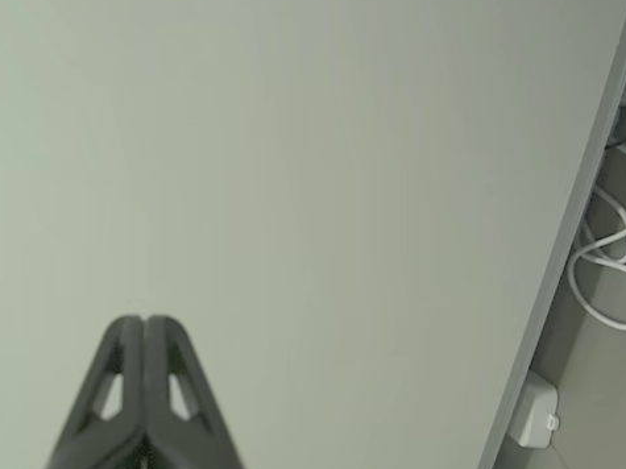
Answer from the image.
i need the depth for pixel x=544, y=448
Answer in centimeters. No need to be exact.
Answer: around 96 cm
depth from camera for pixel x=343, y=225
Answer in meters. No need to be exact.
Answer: around 0.77 m
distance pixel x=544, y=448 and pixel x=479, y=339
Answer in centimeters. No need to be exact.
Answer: around 22 cm
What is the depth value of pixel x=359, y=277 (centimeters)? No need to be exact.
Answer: around 80 cm
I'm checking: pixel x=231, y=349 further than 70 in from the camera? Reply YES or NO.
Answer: NO
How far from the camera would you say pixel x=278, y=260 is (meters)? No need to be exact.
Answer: around 0.77 m
